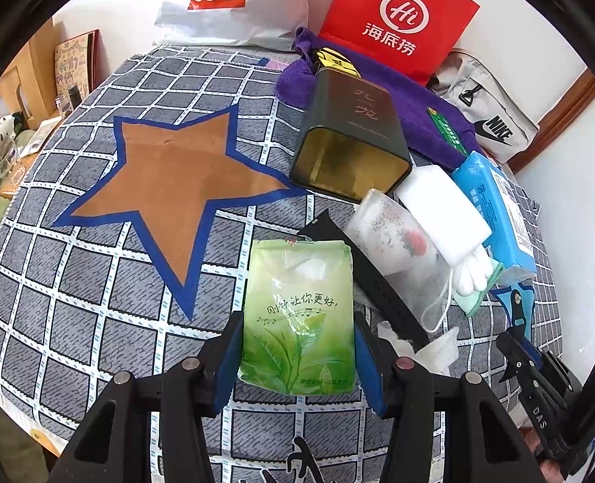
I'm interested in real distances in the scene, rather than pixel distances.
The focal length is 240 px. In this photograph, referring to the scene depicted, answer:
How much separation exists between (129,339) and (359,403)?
0.484ft

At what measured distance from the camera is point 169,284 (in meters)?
0.128

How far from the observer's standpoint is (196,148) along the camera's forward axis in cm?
17.5

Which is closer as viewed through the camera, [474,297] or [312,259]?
[312,259]

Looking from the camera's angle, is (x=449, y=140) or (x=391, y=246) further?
(x=449, y=140)

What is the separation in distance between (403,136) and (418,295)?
0.125m

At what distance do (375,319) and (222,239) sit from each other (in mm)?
115

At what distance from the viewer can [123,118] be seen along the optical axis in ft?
0.548

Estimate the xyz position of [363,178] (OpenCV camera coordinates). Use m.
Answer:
(0.049, -0.047, 0.172)

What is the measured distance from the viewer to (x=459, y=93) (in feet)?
1.126

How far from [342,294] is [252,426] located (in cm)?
9.3

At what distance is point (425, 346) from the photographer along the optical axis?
15.0 centimetres

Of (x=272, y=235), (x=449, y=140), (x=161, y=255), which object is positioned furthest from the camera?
(x=449, y=140)

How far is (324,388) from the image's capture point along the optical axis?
90 mm

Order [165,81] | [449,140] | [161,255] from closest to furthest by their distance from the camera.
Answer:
1. [161,255]
2. [165,81]
3. [449,140]

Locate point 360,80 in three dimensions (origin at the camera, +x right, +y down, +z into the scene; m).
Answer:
(0.061, -0.159, 0.193)

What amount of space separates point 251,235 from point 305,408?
115mm

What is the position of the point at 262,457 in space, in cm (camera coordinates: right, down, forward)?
(-2.0, 12.3, 9.7)

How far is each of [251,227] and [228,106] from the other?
0.144 meters

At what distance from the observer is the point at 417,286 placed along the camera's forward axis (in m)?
0.172

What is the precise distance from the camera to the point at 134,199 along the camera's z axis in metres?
0.142

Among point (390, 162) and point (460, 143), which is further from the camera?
point (460, 143)

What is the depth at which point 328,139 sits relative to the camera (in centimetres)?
14.5
